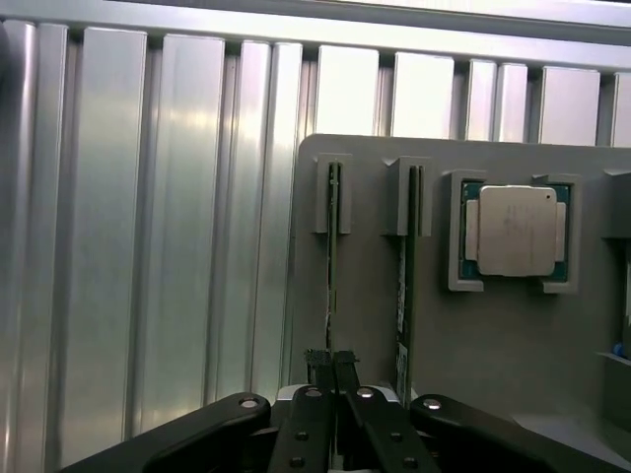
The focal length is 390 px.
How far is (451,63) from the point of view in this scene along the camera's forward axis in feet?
0.666

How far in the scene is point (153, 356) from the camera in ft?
0.652

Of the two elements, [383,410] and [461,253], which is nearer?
[383,410]

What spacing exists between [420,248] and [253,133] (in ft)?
0.339

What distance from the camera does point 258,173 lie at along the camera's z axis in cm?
20.1

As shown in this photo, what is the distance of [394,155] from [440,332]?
93mm

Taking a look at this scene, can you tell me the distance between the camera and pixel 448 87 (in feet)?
0.666

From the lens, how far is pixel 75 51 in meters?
0.197

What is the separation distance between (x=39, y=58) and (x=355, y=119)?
163 millimetres

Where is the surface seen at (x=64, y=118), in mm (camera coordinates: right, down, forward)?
(-128, -63, 196)

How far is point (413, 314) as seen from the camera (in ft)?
0.571

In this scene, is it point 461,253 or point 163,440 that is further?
point 461,253

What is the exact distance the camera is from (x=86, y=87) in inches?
7.72

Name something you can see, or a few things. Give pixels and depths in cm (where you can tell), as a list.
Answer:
- ram [332,258]
- gray holder [513,340]: 19.8 cm

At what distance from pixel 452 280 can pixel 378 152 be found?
0.073 metres

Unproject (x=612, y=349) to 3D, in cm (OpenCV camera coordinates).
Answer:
(15.6, 5.7, 20.1)

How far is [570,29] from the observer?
0.679 ft
